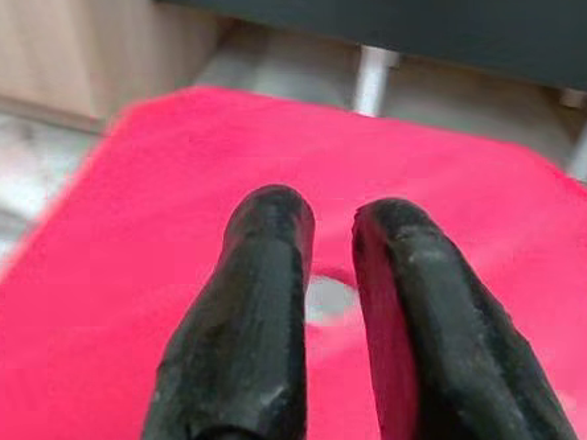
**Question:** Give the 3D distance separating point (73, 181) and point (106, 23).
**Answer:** 61.1 centimeters

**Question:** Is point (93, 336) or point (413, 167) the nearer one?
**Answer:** point (93, 336)

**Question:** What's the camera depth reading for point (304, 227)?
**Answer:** 8.7 centimeters

